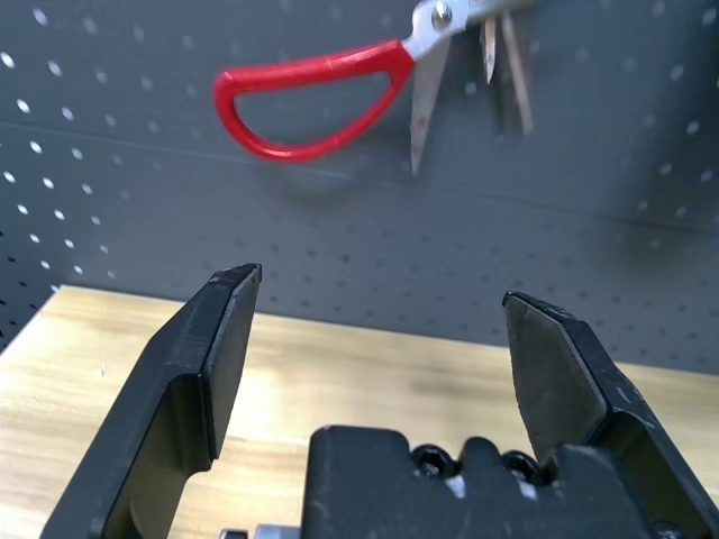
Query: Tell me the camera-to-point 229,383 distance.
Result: 9.8 centimeters
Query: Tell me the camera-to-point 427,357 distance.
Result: 31.4 centimeters
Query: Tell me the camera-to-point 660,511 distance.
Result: 7.0 centimeters
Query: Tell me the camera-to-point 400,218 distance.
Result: 27.4 centimeters
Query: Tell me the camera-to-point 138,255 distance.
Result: 30.2 centimeters
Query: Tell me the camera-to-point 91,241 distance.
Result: 29.6 centimeters
